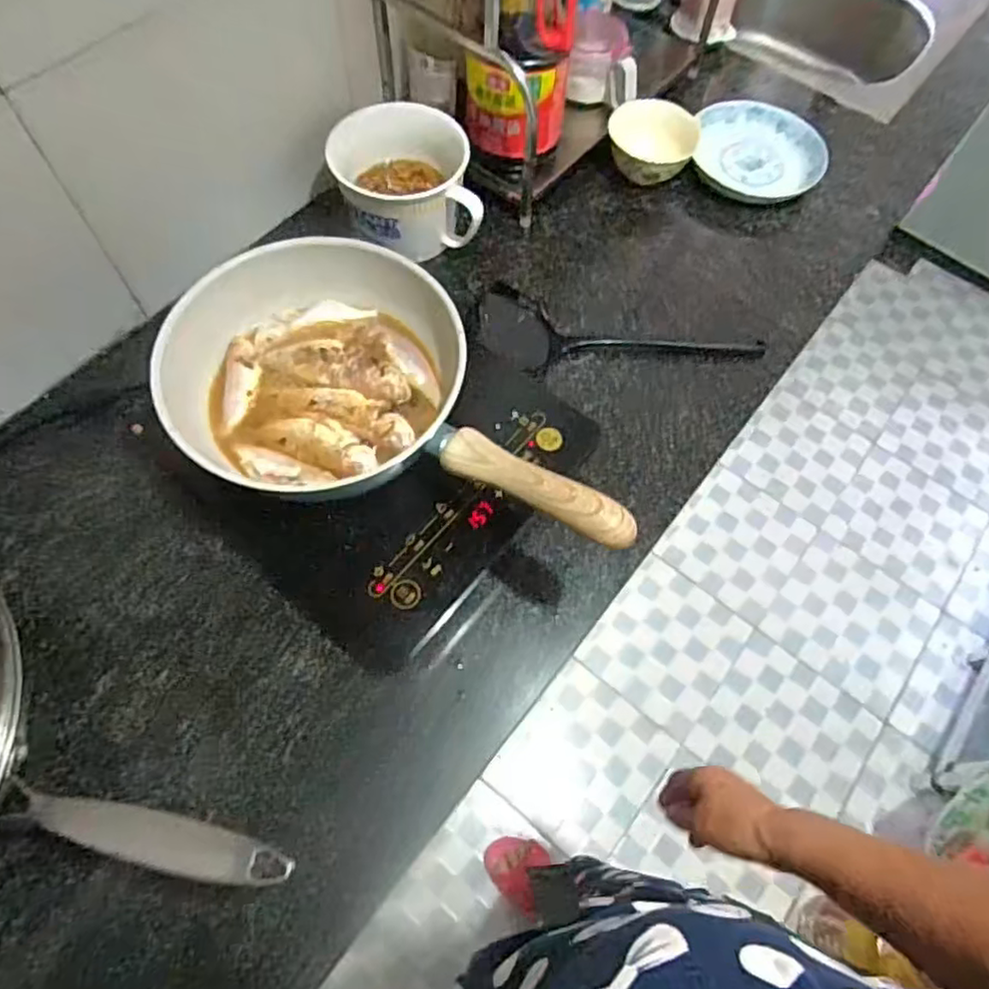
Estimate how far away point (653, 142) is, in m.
0.787
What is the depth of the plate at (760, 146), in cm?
86.5
